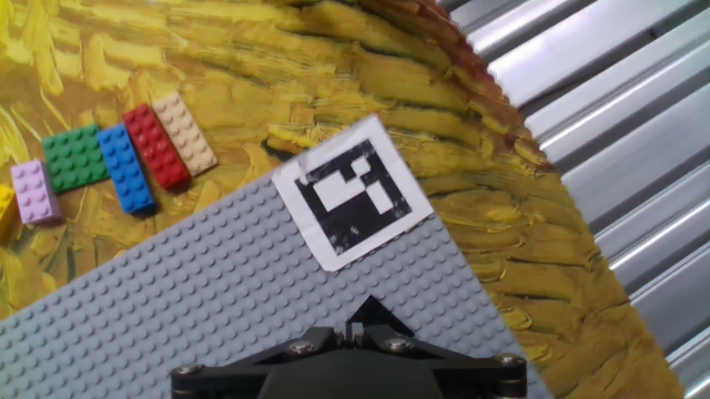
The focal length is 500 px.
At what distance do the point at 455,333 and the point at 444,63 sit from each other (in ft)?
0.507

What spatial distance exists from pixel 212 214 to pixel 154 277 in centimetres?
4.5

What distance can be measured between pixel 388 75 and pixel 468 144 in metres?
0.062

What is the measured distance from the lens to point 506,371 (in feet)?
0.386

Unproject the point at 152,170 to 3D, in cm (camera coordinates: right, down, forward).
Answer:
(-11.2, -1.4, 27.5)

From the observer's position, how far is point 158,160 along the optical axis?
0.276 meters

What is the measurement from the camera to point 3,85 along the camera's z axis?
28.7cm

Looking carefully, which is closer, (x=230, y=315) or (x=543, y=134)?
(x=230, y=315)

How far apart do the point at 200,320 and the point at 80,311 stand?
0.208 ft

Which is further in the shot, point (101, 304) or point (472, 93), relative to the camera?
point (472, 93)

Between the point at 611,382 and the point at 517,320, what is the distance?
61mm

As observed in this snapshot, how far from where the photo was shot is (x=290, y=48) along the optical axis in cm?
29.5

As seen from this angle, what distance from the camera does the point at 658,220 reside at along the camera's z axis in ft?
0.962

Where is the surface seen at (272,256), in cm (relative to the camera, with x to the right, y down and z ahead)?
(-4.7, 3.4, 27.7)

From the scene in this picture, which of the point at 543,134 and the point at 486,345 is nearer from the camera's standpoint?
the point at 486,345

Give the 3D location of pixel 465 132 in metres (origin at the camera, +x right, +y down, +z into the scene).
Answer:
(0.063, -0.037, 0.292)

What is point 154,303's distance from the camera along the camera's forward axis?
0.888 ft

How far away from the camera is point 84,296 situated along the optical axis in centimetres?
27.0

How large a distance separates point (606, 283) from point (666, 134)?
9.8cm

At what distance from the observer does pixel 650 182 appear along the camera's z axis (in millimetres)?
296

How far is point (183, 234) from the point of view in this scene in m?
0.277
